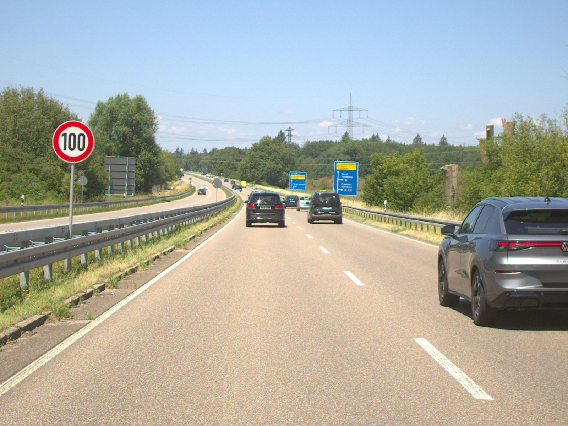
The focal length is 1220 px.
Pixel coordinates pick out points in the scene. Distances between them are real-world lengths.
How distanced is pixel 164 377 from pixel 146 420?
1.92m

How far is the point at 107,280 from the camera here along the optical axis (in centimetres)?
1963

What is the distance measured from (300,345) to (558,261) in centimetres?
287

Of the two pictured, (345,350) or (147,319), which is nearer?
(345,350)

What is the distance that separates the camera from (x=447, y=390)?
9.57 metres

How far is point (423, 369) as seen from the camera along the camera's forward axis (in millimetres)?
10685

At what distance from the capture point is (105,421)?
8181mm

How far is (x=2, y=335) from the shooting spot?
12.1m

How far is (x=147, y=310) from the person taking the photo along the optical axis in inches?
629

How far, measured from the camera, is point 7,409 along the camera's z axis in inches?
340

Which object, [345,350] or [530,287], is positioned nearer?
[345,350]

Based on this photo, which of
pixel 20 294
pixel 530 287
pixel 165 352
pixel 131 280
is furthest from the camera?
pixel 131 280

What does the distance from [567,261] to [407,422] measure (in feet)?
16.9

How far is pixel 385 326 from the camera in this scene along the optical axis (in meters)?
14.4

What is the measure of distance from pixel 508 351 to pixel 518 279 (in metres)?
1.10

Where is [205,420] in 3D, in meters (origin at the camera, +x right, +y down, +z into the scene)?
(-0.54, 1.41, 8.36)

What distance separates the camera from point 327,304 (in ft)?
56.0

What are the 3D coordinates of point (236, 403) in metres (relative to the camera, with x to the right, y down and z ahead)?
(-0.34, 1.39, 8.90)

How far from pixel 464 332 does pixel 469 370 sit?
311cm

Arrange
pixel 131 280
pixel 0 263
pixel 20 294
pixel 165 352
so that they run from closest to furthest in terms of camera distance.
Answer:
pixel 165 352
pixel 0 263
pixel 20 294
pixel 131 280

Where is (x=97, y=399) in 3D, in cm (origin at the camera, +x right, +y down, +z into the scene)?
(-139, 138, 904)

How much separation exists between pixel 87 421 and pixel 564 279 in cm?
635

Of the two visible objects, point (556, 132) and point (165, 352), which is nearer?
point (165, 352)
